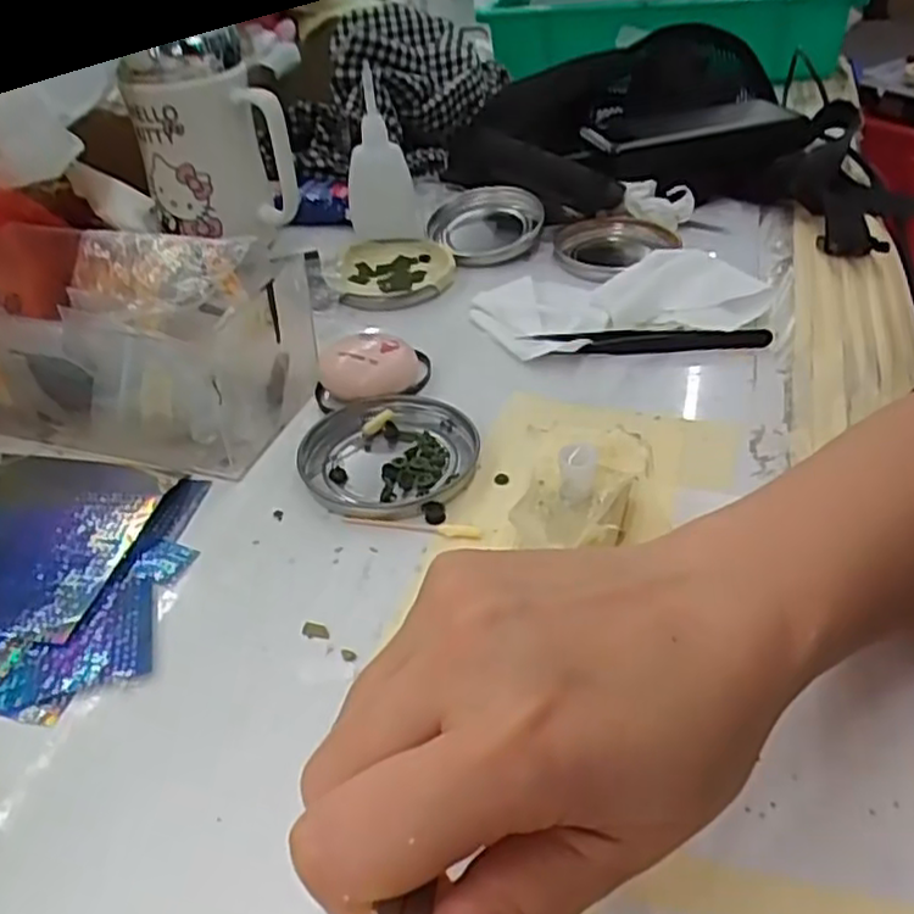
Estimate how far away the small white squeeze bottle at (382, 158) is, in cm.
53.8
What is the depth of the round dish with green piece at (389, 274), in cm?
50.7
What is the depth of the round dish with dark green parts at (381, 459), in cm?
36.3
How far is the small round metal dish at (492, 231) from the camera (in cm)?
54.3
